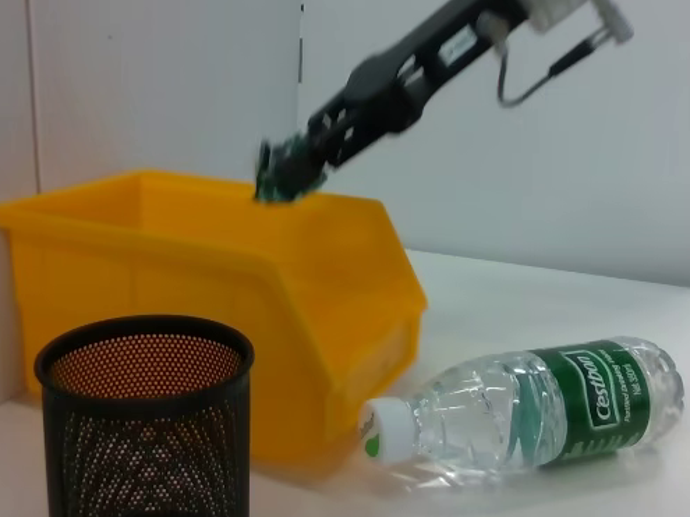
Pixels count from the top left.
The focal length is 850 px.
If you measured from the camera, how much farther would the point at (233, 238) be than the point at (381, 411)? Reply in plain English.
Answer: The point at (233, 238) is farther from the camera than the point at (381, 411) by 5.7 inches.
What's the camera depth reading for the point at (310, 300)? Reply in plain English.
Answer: Judging by eye, the point at (310, 300) is 21.2 inches from the camera.
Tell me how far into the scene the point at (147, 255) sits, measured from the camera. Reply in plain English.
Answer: The distance between the lens and the point at (147, 255) is 16.9 inches.
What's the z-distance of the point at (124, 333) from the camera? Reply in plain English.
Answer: The distance between the lens and the point at (124, 333) is 14.3 inches.
